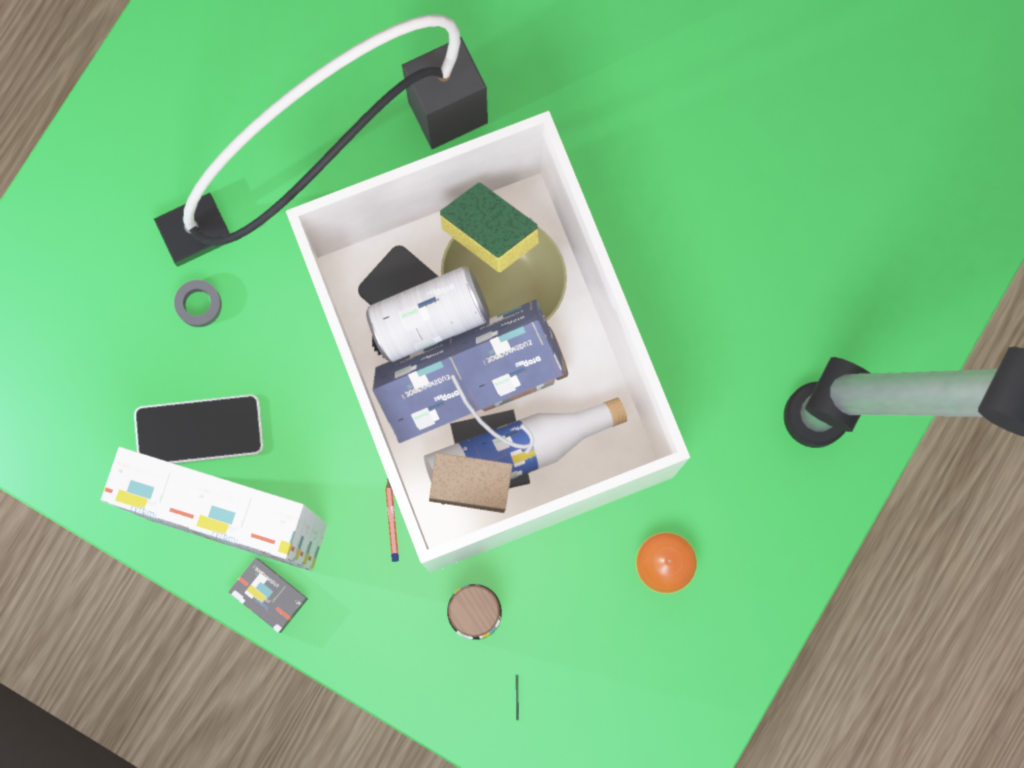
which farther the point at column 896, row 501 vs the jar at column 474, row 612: The point at column 896, row 501
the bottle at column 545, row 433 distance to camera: 2.2 metres
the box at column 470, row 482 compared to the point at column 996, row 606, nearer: The box at column 470, row 482
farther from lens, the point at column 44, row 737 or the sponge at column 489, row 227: The point at column 44, row 737
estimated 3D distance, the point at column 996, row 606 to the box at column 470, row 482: 1.1 metres
